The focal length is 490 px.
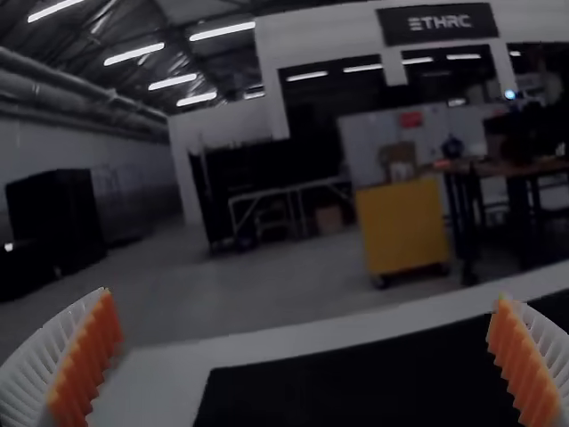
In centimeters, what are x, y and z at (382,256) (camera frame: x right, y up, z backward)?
(77.4, -33.8, -383.7)

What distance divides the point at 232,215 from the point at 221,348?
5.67m

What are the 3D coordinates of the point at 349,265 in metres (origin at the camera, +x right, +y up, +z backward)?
(0.629, -0.500, -4.735)

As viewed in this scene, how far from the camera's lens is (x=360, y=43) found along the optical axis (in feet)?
21.93

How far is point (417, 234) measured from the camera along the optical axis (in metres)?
3.79

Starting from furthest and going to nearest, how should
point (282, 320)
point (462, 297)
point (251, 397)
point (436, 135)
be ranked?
point (436, 135), point (282, 320), point (462, 297), point (251, 397)

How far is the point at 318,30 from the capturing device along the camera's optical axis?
22.074 feet

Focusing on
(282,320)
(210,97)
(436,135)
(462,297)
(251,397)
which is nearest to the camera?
(251,397)

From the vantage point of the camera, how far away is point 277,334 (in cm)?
110.1

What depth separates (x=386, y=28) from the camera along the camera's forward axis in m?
6.64

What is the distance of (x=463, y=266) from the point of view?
3.78m

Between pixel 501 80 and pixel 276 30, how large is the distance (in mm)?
3474

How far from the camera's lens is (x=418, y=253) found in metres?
3.81

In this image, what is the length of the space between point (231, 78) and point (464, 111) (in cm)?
457.2

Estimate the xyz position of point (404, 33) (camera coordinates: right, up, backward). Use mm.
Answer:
(1741, 2662, -6623)

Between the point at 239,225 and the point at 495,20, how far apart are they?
5.03 meters

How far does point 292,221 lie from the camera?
6.69m

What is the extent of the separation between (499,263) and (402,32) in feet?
13.78

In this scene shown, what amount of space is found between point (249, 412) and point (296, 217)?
5.97 m

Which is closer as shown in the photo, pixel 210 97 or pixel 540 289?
pixel 540 289

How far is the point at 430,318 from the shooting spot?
99.9 cm

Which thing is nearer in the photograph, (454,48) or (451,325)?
(451,325)
